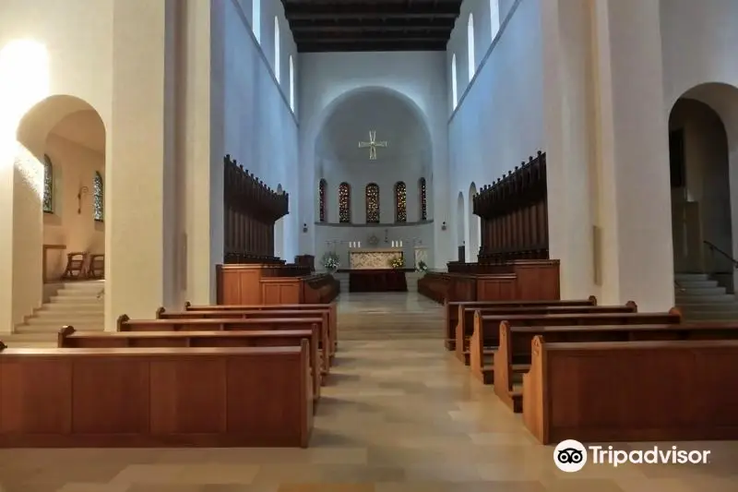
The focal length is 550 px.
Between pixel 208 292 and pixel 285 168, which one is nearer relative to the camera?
pixel 208 292

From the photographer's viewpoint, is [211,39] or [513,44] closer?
[211,39]

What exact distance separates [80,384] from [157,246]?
442 centimetres

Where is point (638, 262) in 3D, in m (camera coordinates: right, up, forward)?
(3.98, -0.24, 8.12)

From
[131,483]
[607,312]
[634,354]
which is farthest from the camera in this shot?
[607,312]

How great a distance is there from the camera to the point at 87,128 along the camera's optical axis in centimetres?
1385

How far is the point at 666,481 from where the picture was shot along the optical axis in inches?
130

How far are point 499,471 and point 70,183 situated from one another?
13993 millimetres

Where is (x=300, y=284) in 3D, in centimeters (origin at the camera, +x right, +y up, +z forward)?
(-128, -72, 1024)

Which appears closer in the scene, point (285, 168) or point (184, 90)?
point (184, 90)

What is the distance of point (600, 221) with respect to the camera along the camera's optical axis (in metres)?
8.69

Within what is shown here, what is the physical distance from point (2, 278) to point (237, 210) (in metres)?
4.80

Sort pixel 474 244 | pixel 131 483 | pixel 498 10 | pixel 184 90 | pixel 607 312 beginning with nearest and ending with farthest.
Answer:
pixel 131 483 < pixel 607 312 < pixel 184 90 < pixel 498 10 < pixel 474 244

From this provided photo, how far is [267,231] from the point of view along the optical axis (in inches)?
643

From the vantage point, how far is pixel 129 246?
8305 mm

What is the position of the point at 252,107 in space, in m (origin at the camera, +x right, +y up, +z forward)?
(-3.21, 3.80, 15.12)

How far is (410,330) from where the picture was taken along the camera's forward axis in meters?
10.3

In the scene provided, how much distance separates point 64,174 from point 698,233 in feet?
49.7

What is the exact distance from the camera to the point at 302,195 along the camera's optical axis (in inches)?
946

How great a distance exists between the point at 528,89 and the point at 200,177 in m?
7.94

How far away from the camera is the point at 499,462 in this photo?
3686 millimetres

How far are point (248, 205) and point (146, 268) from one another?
18.0 ft

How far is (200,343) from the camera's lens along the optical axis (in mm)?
5129
